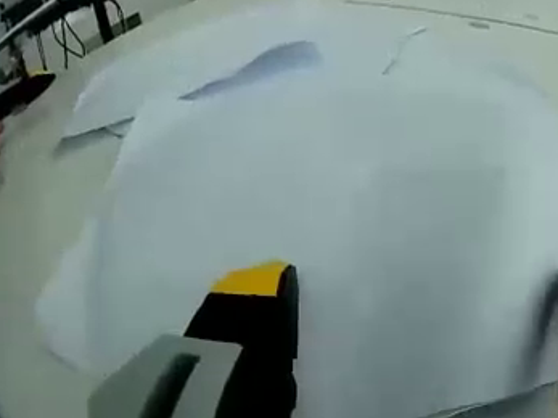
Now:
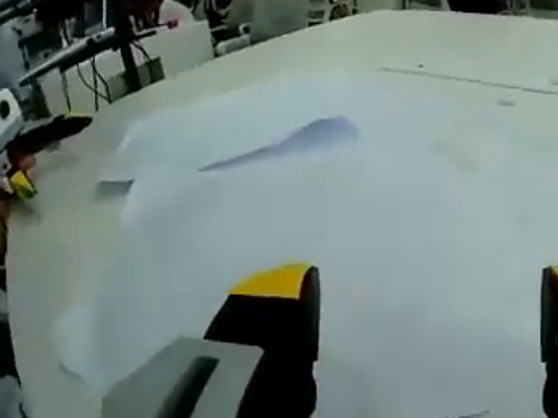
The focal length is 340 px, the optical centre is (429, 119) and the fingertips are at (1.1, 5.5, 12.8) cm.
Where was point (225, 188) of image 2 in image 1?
[191, 124]
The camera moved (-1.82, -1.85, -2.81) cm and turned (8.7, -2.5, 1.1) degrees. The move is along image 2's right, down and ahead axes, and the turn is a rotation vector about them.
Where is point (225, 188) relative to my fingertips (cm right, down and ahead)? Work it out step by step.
Same point in image 1: (191, 124)
Lens distortion: too large to triangulate
Depth by eye ≈ 23.1 cm
Right of the camera ≈ -16.2 cm
Down from the camera ≈ 5.6 cm
Offset = (right, down, depth) − fingertips = (-16.2, 5.6, 23.1) − (1.1, 5.5, 12.8) = (-17.3, 0.1, 10.3) cm
Between the fingers? no
